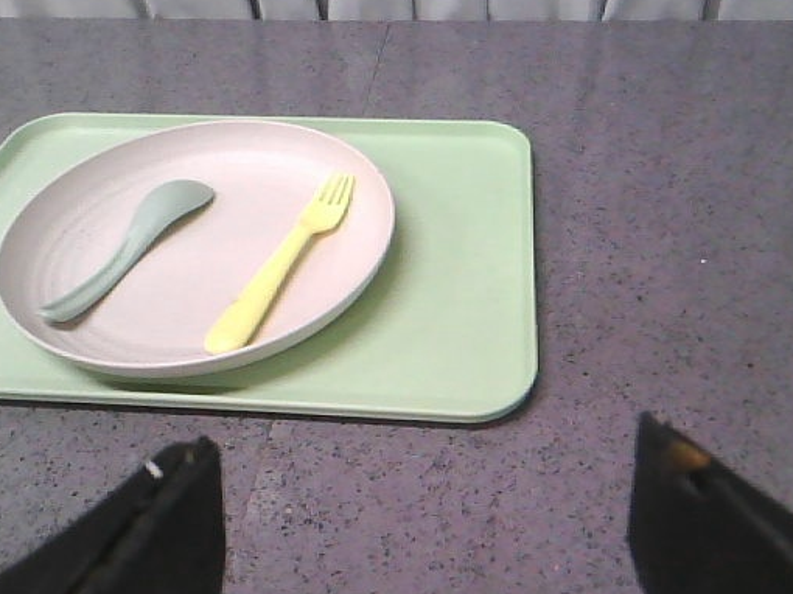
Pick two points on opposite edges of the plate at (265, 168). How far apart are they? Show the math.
Real size ~ 21.9 cm
Opposite edges: (1, 298), (392, 200)
Apparent size = sqrt((392 - 1)**2 + (298 - 200)**2) = 403 px
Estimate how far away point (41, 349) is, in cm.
41.5
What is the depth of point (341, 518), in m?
0.34
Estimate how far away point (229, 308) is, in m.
0.42
